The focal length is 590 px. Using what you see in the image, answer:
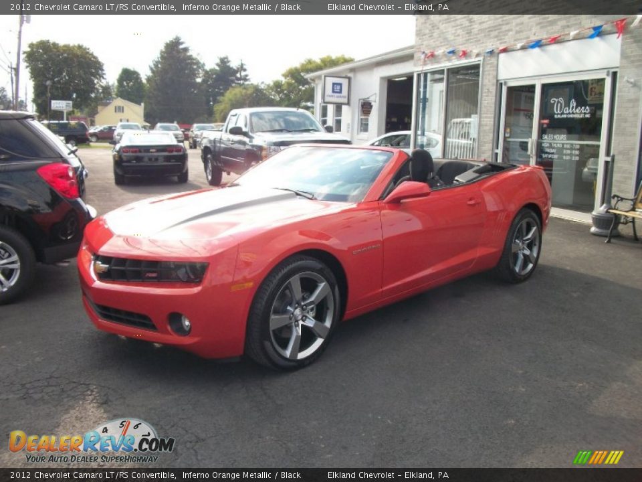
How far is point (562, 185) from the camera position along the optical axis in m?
10.8

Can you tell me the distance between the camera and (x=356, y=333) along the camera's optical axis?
448cm

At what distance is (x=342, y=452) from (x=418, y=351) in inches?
56.3

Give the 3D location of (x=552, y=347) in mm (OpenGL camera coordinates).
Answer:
(1674, -768, -4254)

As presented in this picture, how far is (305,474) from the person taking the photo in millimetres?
2693

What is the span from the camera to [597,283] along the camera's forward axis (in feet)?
19.9

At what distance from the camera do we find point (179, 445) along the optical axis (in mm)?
2898

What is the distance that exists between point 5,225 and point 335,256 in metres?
3.03

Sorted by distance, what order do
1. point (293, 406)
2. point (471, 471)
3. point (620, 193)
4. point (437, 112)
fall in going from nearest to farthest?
point (471, 471)
point (293, 406)
point (620, 193)
point (437, 112)

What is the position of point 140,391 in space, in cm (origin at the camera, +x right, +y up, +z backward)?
(-106, -88, -346)

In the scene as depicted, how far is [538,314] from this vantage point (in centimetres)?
500

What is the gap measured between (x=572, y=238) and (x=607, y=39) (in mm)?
3538

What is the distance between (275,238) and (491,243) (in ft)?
8.65

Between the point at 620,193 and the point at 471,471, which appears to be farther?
the point at 620,193

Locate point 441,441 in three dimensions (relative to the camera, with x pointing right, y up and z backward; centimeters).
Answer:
(61, -101, -296)

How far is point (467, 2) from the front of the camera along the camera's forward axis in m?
13.0

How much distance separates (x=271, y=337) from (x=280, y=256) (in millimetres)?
496

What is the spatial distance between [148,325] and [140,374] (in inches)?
15.7

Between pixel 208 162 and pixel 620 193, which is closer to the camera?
pixel 620 193

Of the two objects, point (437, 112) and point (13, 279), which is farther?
point (437, 112)

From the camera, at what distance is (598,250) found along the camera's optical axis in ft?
25.1

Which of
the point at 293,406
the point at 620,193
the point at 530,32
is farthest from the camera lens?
the point at 530,32

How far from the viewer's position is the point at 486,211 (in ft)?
17.6
